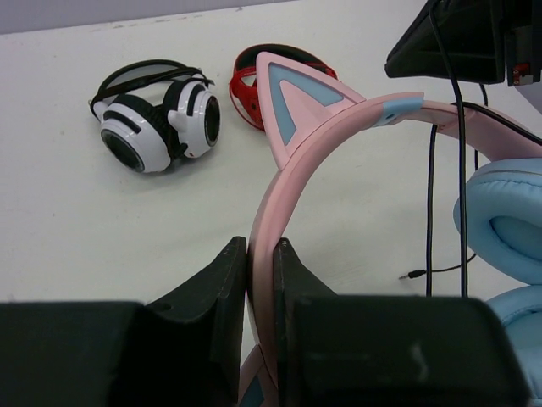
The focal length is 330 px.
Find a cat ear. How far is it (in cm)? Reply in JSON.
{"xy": [300, 97], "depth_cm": 13.8}
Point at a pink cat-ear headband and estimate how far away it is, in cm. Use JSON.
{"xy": [311, 112], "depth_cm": 13.7}
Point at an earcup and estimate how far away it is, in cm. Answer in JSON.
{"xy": [505, 188], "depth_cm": 16.8}
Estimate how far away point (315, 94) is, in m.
0.141
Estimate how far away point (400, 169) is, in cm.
49.7
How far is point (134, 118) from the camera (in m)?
0.367
